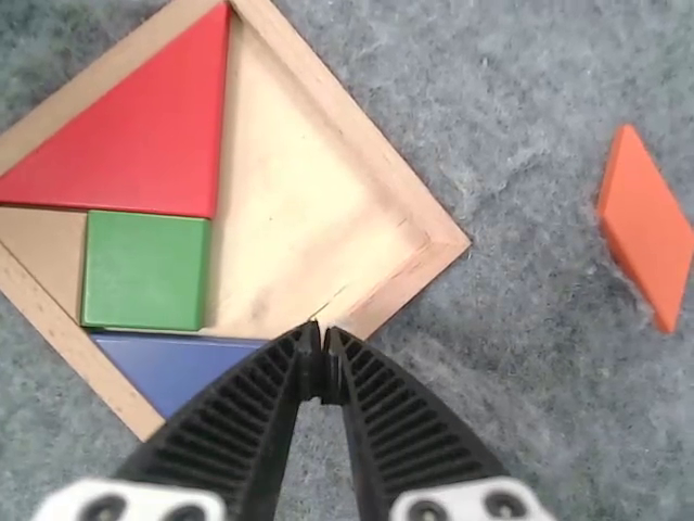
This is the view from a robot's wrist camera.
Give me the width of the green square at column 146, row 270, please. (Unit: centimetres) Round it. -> 4cm
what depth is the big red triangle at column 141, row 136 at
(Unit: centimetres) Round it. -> 16cm
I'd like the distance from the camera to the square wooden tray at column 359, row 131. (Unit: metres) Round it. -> 0.17m
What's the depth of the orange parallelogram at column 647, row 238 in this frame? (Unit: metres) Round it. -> 0.18m
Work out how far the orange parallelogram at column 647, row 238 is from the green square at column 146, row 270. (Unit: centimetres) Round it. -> 17cm
